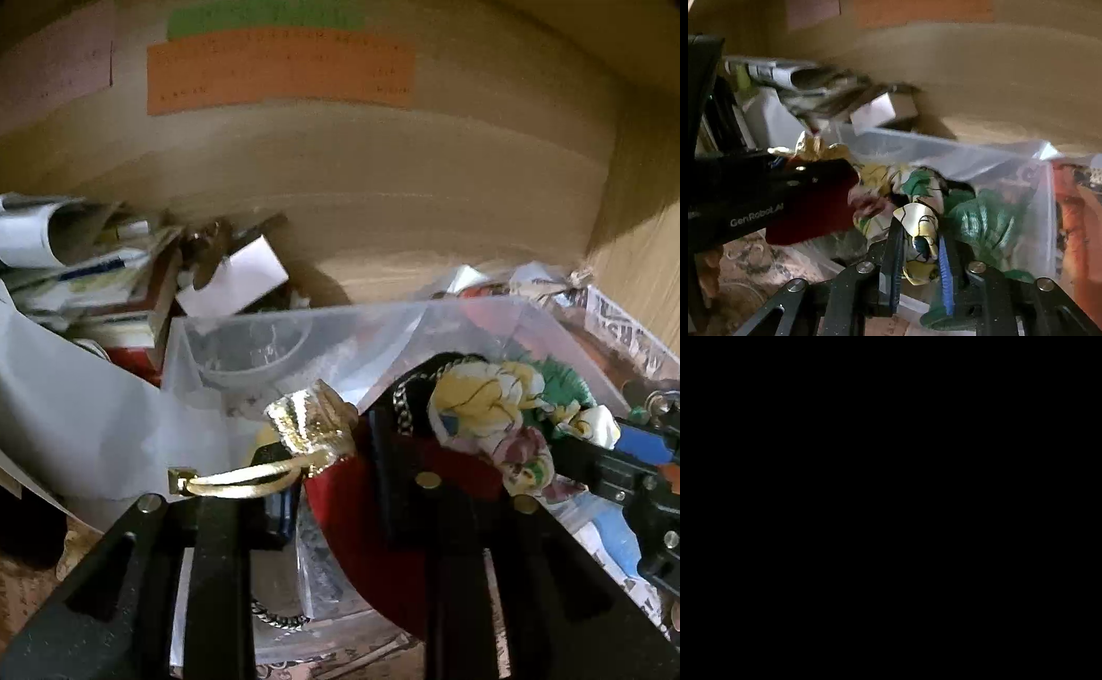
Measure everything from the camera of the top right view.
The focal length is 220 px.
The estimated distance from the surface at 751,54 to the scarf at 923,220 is 20.3 inches.
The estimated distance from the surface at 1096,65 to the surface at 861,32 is 13.4 inches.
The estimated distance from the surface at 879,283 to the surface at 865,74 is 13.6 inches.
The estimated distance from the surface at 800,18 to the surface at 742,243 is 15.7 inches.
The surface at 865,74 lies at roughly 13.8 inches from the camera.
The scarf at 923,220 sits 4.1 inches from the camera.
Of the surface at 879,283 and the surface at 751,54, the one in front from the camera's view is the surface at 879,283.
